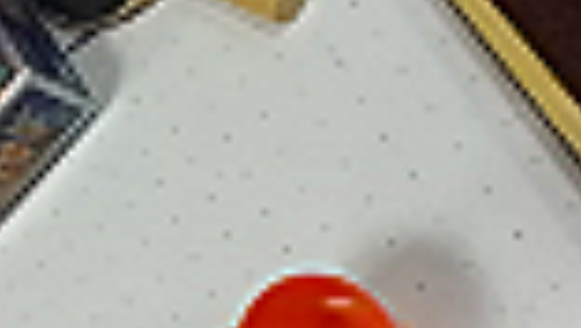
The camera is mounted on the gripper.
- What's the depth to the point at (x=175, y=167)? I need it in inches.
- Close to 16.1 inches.
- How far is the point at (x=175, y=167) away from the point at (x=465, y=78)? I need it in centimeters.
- approx 17.4 centimeters
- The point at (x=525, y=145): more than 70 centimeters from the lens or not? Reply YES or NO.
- NO
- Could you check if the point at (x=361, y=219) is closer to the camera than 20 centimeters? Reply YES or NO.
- NO
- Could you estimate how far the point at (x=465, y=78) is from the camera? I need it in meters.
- It's about 0.355 meters away.
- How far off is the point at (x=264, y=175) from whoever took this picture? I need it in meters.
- Close to 0.384 meters.
